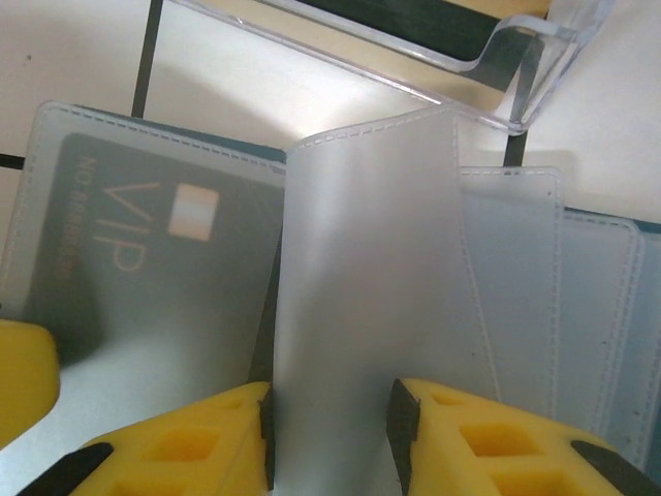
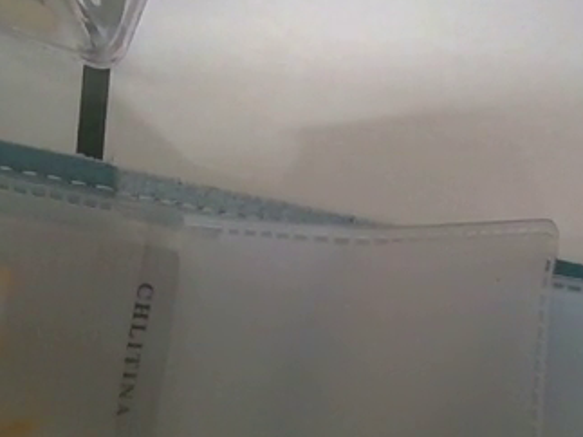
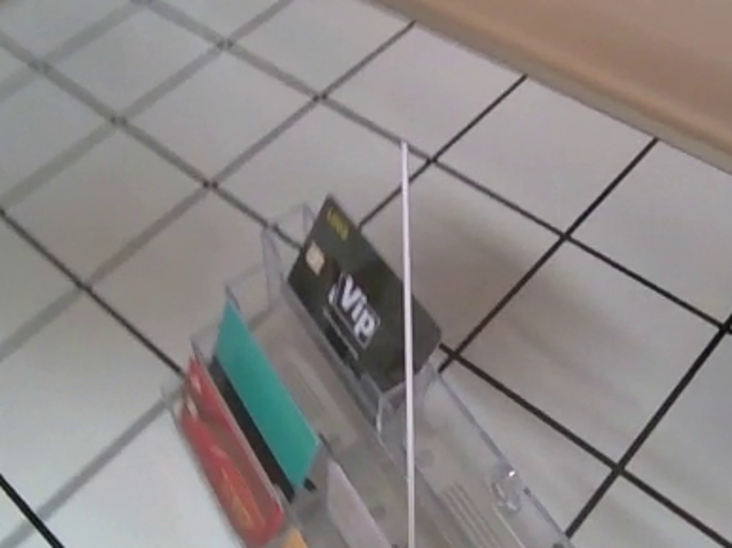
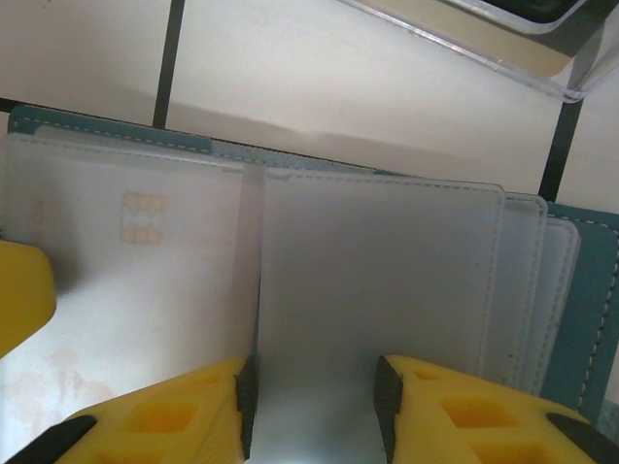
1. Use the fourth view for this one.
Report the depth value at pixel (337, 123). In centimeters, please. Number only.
9.5
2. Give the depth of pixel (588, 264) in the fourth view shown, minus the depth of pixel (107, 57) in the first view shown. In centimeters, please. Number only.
-3.8
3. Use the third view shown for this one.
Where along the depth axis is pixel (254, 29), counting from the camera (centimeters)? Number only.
57.4
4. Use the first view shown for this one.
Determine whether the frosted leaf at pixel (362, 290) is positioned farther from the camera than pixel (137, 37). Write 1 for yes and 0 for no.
0
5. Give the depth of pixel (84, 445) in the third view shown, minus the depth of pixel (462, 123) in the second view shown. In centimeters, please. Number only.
28.6
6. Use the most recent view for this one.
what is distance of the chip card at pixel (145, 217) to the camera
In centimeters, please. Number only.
9.4
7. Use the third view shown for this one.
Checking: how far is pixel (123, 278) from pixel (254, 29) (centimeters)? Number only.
23.3
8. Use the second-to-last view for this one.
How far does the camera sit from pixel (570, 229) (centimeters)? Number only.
42.9
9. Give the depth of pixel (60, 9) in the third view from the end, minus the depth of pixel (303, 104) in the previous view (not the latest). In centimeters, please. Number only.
-42.2
